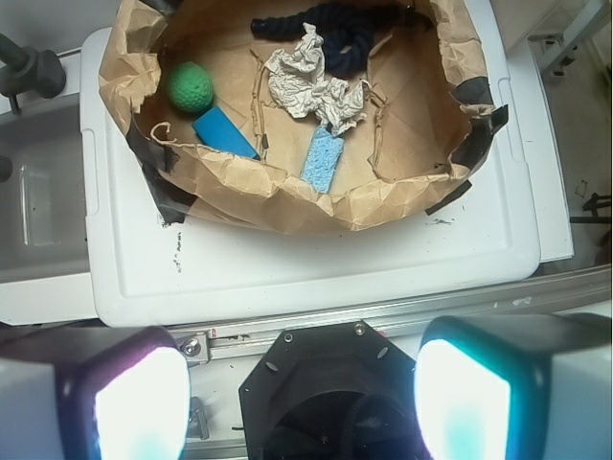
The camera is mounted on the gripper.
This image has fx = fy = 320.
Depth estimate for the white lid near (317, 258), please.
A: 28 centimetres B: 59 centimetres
A
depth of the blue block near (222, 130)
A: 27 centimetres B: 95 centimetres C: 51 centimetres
A
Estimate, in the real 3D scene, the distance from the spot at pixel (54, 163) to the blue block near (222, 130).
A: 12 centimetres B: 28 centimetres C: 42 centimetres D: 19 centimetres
D
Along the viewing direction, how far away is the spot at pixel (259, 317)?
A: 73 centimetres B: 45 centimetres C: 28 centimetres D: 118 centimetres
C
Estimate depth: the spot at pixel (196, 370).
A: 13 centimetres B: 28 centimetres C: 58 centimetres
B
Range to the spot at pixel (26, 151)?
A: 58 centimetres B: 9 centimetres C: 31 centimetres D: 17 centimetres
C
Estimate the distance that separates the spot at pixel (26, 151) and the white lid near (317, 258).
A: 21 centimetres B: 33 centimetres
B
